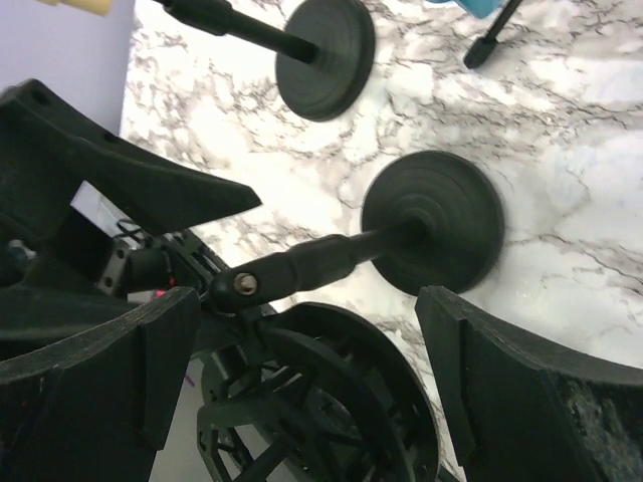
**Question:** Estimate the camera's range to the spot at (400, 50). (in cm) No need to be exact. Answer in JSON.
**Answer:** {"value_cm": 31}

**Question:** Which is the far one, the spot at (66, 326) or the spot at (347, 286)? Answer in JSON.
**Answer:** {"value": "spot at (347, 286)"}

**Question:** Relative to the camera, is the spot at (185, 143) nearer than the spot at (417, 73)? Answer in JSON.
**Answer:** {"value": false}

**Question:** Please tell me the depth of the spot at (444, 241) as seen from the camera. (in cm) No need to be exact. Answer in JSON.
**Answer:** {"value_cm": 28}

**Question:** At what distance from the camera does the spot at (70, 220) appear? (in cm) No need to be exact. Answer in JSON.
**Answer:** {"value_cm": 21}

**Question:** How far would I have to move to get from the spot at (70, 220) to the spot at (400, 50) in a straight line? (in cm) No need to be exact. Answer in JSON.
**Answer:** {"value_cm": 26}

